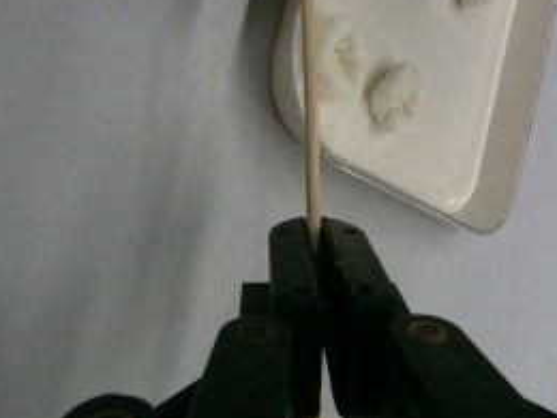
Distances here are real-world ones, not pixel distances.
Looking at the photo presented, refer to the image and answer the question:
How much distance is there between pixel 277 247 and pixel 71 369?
0.198 feet

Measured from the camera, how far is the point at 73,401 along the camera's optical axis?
110 mm

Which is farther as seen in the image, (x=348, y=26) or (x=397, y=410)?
(x=348, y=26)

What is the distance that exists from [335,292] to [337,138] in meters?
0.087

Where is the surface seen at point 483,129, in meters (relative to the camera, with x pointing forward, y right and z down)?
(0.228, 0.099, -0.038)

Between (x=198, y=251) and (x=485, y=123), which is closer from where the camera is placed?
(x=198, y=251)

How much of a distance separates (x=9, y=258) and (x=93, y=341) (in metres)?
0.028

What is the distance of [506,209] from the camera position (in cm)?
21.4

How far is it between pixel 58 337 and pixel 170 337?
0.029m

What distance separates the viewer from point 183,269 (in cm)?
12.7

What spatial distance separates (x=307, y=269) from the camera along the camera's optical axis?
0.083 meters

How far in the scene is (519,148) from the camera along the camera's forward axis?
22.1 cm

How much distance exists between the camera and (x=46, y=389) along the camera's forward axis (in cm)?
10.5

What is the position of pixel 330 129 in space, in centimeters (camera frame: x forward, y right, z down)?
(15.7, 1.7, -2.6)

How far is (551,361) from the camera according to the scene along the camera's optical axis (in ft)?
1.103

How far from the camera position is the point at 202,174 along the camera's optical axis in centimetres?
12.9

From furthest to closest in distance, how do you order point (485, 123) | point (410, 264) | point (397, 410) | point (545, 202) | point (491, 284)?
point (545, 202) > point (491, 284) > point (485, 123) > point (410, 264) > point (397, 410)
